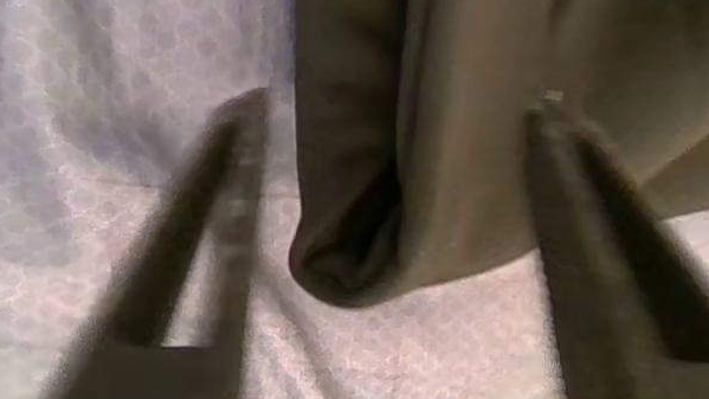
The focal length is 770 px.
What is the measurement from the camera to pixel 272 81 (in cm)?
25.0

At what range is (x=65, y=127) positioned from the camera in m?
0.216

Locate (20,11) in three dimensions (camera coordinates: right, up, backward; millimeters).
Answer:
(-90, 51, -202)

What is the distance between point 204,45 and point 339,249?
0.250 ft

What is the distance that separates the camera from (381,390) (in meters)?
0.310

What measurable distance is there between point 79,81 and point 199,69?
1.45 inches

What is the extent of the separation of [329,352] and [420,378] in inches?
1.87

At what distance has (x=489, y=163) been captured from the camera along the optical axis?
24.3 cm

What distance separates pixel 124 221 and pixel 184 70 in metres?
0.049

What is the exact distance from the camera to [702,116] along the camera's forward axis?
0.903 ft

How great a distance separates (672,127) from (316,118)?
12.9 cm

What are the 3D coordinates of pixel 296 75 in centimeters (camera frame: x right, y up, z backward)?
(-1.8, 3.9, -23.9)

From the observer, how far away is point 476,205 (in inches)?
9.62

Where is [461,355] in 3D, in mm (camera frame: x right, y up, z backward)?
(43, -63, -322)

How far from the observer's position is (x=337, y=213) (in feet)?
0.790

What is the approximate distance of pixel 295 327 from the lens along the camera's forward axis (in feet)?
0.921

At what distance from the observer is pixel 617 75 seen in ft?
0.879

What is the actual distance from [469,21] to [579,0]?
6.1 centimetres
